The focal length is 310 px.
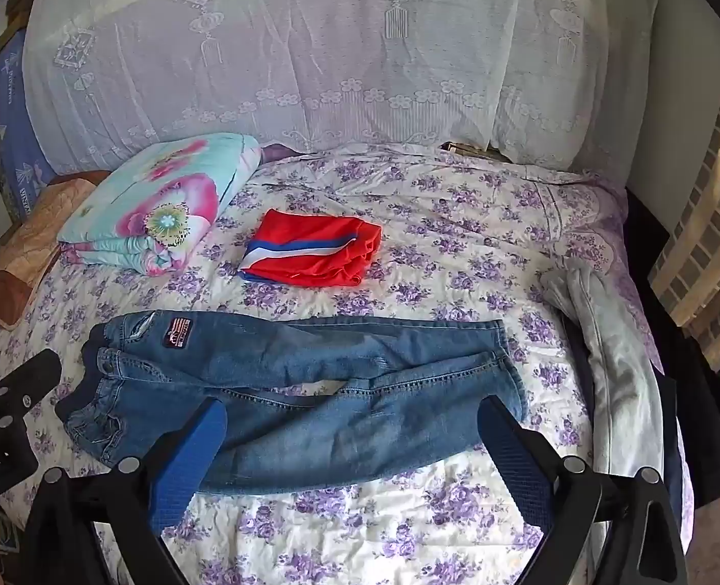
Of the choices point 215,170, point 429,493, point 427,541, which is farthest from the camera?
point 215,170

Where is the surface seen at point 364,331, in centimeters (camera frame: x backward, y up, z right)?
(-44.0, -5.5, 0.6)

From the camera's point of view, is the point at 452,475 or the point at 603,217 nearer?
the point at 452,475

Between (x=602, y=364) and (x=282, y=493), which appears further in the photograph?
(x=602, y=364)

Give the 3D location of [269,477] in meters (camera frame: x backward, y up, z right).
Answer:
(-0.289, -0.201, -0.099)

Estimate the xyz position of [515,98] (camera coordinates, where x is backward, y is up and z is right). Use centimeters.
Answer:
(-52.7, 43.0, 34.0)

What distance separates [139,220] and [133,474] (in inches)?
21.90

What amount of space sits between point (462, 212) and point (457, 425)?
441mm

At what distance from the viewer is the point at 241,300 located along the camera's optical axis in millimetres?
489

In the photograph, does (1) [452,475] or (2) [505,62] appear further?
(2) [505,62]

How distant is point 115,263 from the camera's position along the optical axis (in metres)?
0.509

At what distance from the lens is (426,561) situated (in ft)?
0.791

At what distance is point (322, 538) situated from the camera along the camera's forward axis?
0.255 meters

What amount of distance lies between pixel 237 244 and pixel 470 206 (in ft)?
1.580

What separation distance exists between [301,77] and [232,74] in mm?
174

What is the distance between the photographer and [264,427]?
33.7 centimetres

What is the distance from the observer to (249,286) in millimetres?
508

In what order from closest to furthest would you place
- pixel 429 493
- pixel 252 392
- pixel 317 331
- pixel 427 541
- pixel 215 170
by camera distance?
1. pixel 427 541
2. pixel 429 493
3. pixel 252 392
4. pixel 317 331
5. pixel 215 170

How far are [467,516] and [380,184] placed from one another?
0.625m

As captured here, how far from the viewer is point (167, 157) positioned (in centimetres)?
61.4

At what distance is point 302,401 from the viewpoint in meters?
0.371

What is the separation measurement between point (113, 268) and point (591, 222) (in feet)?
3.474

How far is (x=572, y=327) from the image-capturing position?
457mm
